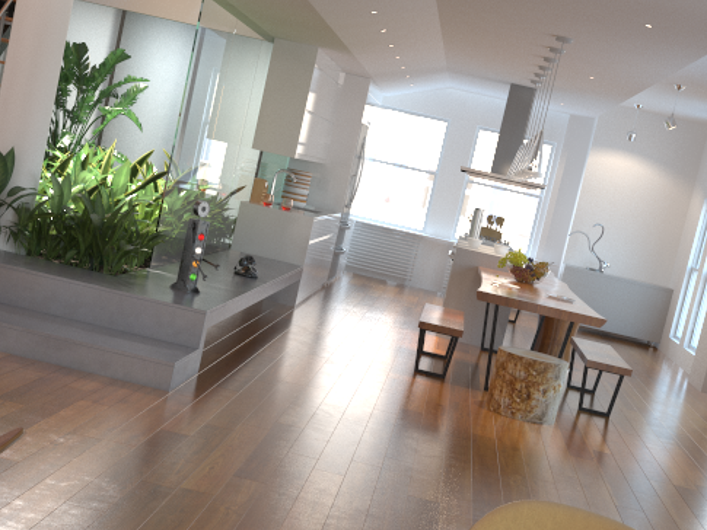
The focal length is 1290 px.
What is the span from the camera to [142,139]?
12.2 m

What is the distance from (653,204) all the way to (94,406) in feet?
36.0

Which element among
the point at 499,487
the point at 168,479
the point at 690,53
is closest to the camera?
the point at 168,479

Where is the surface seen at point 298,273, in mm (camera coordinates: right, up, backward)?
(-479, -72, -11178)

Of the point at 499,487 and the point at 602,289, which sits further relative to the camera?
the point at 602,289

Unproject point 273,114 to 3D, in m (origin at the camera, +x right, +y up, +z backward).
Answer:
(-0.70, 1.32, -11.45)

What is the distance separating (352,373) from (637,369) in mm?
5020

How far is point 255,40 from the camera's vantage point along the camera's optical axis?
34.8 feet

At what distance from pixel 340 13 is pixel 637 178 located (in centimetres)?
770

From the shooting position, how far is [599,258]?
15588mm

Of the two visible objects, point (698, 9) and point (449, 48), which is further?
point (449, 48)

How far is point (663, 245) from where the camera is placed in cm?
1570

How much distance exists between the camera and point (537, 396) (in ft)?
26.7

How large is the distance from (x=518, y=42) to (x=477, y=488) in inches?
197

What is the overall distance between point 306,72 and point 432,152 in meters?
5.35

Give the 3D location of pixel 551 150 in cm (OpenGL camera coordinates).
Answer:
(250, 143, -1641)

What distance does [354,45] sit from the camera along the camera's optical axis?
10749mm

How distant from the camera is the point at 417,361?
9.21 metres

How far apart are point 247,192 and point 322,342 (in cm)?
262

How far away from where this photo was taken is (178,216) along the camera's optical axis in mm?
9177

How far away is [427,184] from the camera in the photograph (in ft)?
54.3

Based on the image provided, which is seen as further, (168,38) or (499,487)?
(168,38)

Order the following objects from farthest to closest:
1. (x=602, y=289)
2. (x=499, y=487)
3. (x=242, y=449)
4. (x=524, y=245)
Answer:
(x=524, y=245) > (x=602, y=289) > (x=499, y=487) > (x=242, y=449)
